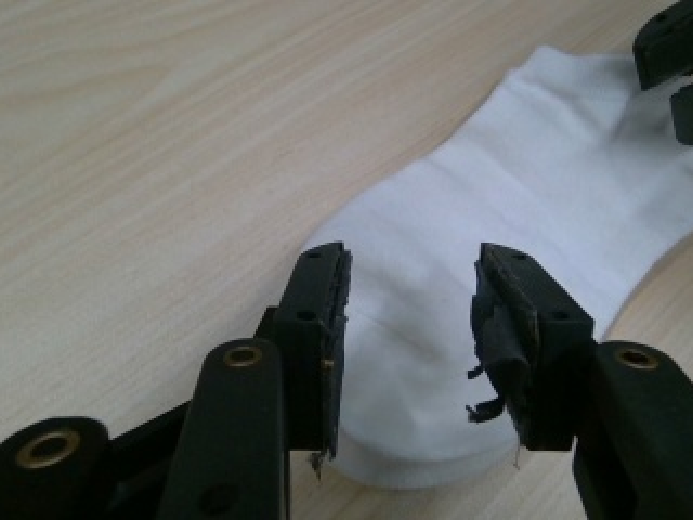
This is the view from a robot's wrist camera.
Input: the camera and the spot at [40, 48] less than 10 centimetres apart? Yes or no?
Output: No.
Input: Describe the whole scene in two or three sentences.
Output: A white sock-like piece of fabric lies flat on a light surface with a wood-grain pattern. Two black gripper jaws with worn, ragged inner pads reach in from the bottom of the view. Part of another black gripper is at the upper right, at the far end of the fabric.
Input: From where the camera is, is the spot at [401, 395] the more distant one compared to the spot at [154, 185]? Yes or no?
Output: No.
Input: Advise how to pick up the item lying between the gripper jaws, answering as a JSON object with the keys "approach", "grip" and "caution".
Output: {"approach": "lower the open jaws over the fabric until they are close to the table", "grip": "close the jaws gently to pinch a fold of the fabric", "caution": "avoid snagging the cloth on the ragged jaw pads or pressing hard into the table"}
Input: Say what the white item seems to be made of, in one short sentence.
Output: It seems to be made of soft, stretchy knit fabric.
